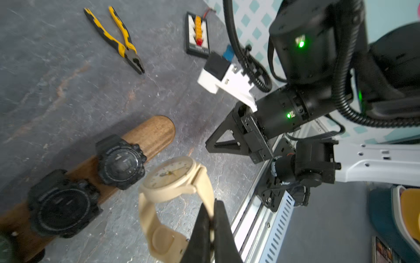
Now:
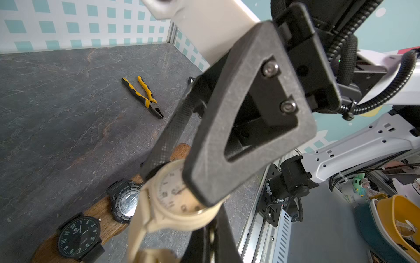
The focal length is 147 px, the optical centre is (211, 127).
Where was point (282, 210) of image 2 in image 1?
[285, 193]
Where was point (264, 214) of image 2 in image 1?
[263, 198]
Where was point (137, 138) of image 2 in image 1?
[107, 100]
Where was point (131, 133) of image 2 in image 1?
[99, 93]
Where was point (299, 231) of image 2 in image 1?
[300, 216]
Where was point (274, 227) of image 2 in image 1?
[273, 212]
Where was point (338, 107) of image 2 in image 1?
moved
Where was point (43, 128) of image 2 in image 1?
out of view
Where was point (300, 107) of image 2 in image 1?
moved
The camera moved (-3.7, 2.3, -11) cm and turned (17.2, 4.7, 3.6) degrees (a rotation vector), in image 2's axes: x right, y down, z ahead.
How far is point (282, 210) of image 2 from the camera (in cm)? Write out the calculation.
Match in image 1: (285, 193)
Lens distortion: small, but non-square pixels can throw off triangulation
Estimated depth ≈ 45.3 cm
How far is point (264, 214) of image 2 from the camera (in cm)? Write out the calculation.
Match in image 1: (263, 198)
Lens distortion: small, but non-square pixels can throw off triangulation
Estimated depth ≈ 40.8 cm
